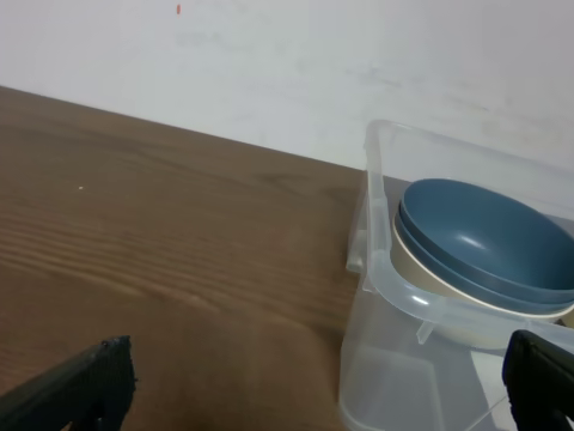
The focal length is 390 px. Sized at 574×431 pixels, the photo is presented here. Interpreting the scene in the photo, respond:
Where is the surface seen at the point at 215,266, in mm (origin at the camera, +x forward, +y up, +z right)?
(368, -47, -66)

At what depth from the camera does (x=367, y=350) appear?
0.712 ft

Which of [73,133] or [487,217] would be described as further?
[73,133]

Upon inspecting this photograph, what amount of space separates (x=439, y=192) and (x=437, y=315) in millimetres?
235

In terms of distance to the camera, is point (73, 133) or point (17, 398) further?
point (73, 133)

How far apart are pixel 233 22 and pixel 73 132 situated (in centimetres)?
26.1

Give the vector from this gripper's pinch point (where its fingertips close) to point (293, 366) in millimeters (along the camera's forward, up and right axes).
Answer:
(195, -79, 0)

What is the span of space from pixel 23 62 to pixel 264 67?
35.9cm

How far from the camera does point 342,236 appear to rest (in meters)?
0.45

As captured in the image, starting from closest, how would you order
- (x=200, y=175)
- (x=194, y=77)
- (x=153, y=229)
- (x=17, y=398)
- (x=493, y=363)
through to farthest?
1. (x=17, y=398)
2. (x=493, y=363)
3. (x=153, y=229)
4. (x=200, y=175)
5. (x=194, y=77)

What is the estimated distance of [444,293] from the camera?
28.7cm

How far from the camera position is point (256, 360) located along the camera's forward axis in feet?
0.94

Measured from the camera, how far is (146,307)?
31.2 centimetres

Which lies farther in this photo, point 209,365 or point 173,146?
point 173,146

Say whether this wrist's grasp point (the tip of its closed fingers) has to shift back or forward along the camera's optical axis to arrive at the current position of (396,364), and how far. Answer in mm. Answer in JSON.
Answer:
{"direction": "forward", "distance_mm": 107}

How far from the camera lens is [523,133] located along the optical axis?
55.4cm

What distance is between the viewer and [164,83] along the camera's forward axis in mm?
583

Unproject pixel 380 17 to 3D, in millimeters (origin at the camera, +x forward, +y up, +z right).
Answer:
(503, 261, 124)

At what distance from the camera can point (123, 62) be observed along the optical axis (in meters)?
0.57

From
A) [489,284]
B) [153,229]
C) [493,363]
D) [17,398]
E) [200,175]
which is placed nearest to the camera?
[17,398]

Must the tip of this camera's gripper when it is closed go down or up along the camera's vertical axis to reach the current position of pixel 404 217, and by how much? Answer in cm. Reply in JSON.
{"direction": "up", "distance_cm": 3.2}

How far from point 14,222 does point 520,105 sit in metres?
0.63

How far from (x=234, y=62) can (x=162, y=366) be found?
42.8 cm

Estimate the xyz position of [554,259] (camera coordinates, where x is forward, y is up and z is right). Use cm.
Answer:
(33.4, -3.9, 24.1)

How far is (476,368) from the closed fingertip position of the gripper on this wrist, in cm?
13.3

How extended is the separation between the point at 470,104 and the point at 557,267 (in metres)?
0.30

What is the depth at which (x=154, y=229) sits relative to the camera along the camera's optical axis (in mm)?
395
